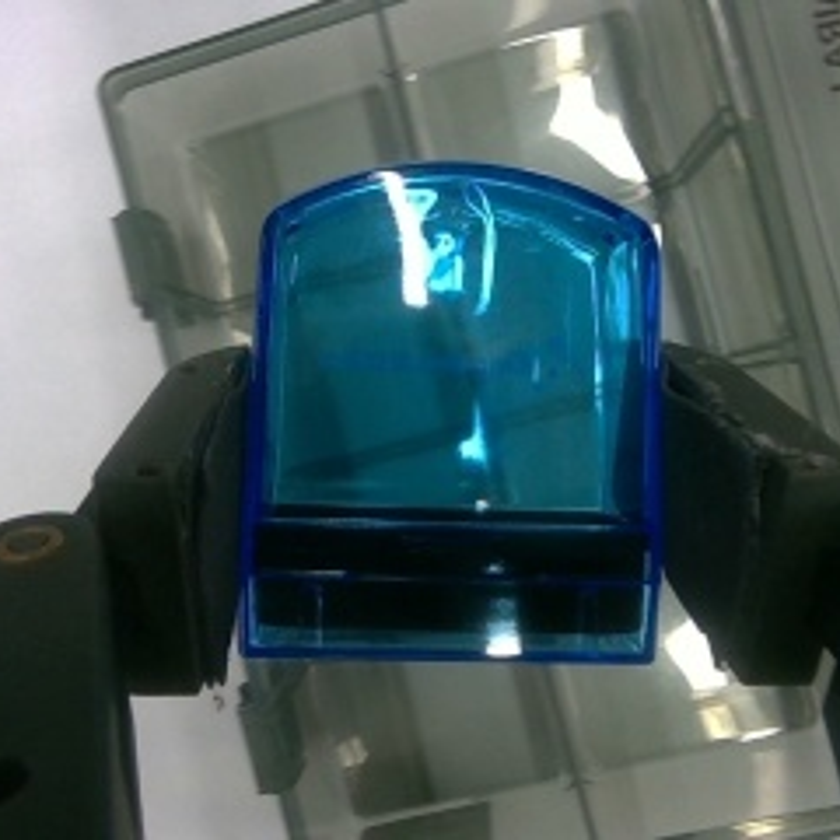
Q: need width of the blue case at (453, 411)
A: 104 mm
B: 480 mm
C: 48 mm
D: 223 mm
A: C: 48 mm
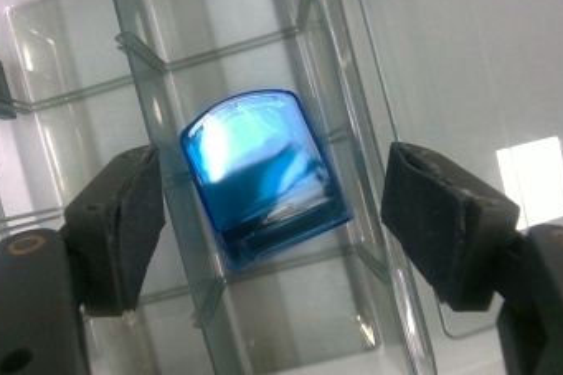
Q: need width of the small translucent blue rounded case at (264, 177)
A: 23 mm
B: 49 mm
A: B: 49 mm
